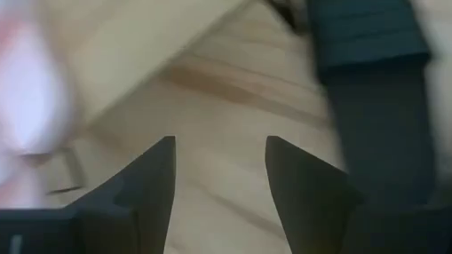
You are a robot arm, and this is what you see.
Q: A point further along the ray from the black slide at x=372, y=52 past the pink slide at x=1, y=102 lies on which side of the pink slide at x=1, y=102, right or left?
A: left
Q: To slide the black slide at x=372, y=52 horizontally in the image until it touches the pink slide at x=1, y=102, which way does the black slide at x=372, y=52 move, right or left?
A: left
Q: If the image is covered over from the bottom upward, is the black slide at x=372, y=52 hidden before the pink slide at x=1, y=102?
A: no
